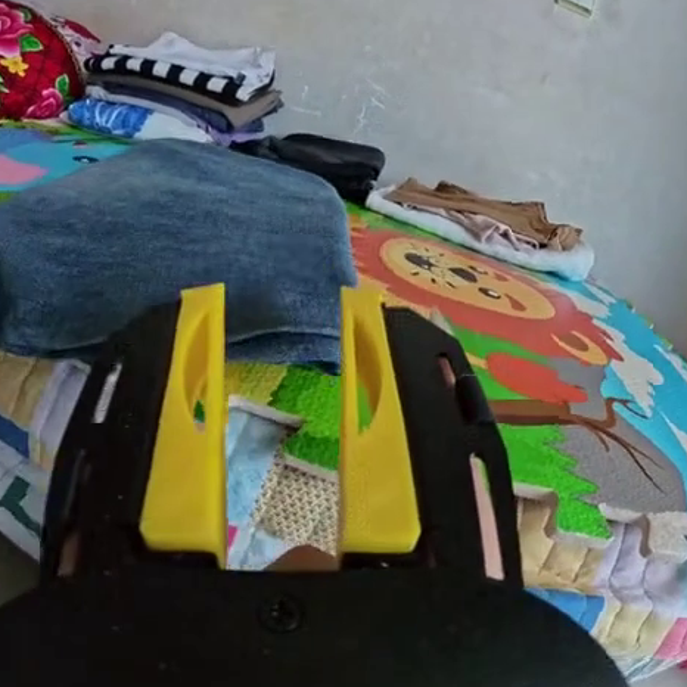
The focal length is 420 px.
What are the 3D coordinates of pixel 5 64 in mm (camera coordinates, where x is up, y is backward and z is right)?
(761, -725, -919)

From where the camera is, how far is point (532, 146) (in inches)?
47.62

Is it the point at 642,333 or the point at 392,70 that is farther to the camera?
the point at 392,70

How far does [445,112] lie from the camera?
1.19 m

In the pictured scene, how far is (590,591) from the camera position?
259 mm

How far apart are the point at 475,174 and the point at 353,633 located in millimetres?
1432

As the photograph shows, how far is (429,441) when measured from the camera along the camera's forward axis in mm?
79

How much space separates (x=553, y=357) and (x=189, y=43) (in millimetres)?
1352

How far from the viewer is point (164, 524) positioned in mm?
61

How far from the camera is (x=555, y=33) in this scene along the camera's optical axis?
1.01 metres

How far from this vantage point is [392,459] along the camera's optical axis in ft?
0.25

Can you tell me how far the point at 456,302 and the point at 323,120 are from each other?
989mm

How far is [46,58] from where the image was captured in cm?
84.7

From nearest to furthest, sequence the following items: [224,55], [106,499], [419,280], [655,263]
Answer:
[106,499] → [419,280] → [224,55] → [655,263]

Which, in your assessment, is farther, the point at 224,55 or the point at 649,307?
the point at 649,307

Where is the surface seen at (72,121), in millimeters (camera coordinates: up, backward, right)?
(603, -875, -734)

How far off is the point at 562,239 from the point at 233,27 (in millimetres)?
1204

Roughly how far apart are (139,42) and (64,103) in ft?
1.39

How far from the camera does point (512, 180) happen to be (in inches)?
50.09

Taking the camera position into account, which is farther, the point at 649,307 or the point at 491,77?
the point at 649,307

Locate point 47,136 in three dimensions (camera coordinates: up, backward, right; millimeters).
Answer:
(488, -748, -700)

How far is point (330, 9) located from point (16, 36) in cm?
100.2

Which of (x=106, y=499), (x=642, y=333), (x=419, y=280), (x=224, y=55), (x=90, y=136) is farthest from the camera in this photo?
(x=224, y=55)
